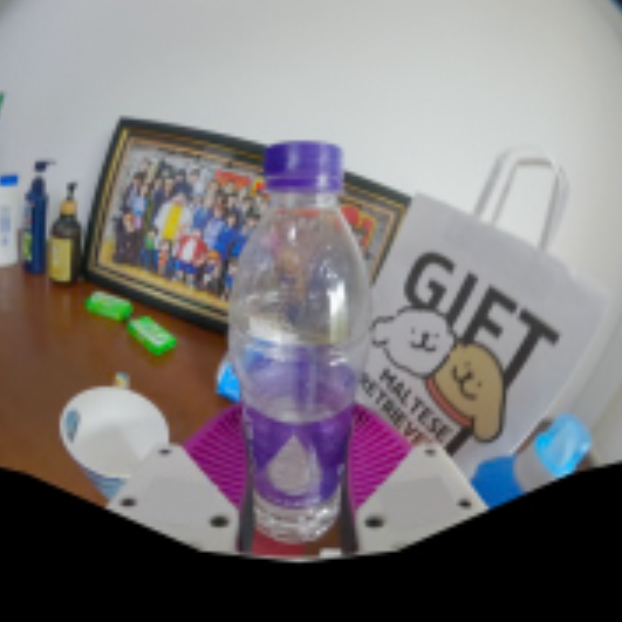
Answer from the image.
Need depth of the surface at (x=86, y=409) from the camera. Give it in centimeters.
20.3 centimeters
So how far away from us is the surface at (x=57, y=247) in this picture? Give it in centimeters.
41.9 centimeters
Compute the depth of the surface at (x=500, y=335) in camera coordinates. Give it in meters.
0.287 meters
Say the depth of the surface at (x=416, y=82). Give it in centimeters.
45.1 centimeters
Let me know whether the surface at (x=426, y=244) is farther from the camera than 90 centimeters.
no
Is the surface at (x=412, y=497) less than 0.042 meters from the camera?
no
